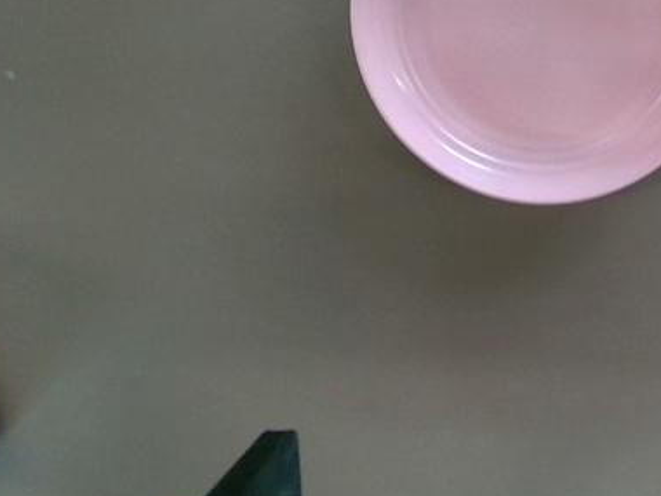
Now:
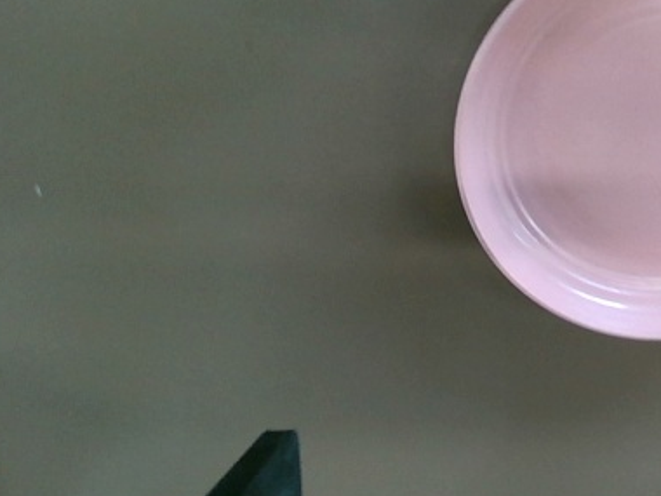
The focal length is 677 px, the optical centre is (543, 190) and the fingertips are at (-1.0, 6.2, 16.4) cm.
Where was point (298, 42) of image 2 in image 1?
out of view
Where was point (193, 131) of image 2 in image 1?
[139, 19]
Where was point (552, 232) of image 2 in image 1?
[452, 111]
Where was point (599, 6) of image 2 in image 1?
out of view
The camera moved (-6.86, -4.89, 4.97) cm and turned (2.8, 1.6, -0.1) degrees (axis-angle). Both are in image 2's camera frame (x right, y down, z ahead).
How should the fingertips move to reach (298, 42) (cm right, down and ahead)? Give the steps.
Match in image 1: out of view, so can't triangulate
Estimated depth ~ 30.7 cm
Right of the camera = (x - centre x) * depth / focal length = (298 - 543) * 30.7 / 677 = -11.1 cm
Down from the camera = (y - centre y) * depth / focal length = (42 - 190) * 30.7 / 677 = -6.7 cm
From the fingertips = (right, down, depth) - fingertips = (-11.1, -6.7, 30.7) - (-1.0, 6.2, 16.4) = (-10.1, -12.9, 14.3) cm
Between the fingers? no
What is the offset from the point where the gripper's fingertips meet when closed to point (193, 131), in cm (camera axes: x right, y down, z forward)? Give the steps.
Match in image 1: (139, 19)
Lens distortion: small
With the camera's turn undone = (139, 19) rotated by (-2.8, -1.6, 0.1) degrees = (118, 50)
Disparity in y = 50 - 131 = -81 px
Pixels from centre = 50 - 190 = -140 px
Depth = (focal length * move down - pixels from centre * move ahead) / disparity = (677 * (-4.89) - (-140) * 4.97) / (-81) = (-3310.53 - (-695.8)) / (-81) = -2614.73 / (-81) = 32.3 cm
Right of the camera ~ -16.9 cm
Down from the camera ~ -2.8 cm
From the fingertips = (right, down, depth) - fingertips = (-16.9, -2.8, 32.3) - (-1.0, 6.2, 16.4) = (-15.9, -9.0, 15.9) cm
Between the fingers? no
